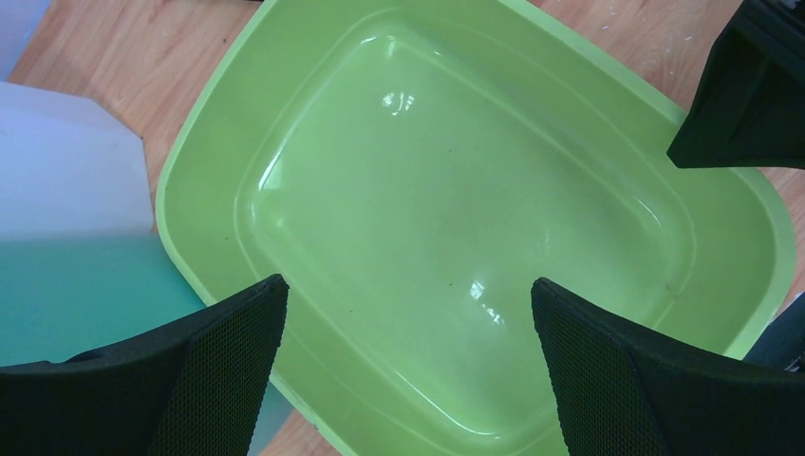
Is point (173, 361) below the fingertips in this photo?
yes
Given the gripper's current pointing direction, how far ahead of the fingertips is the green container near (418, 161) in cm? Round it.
17 centimeters
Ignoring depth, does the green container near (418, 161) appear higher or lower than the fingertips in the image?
higher
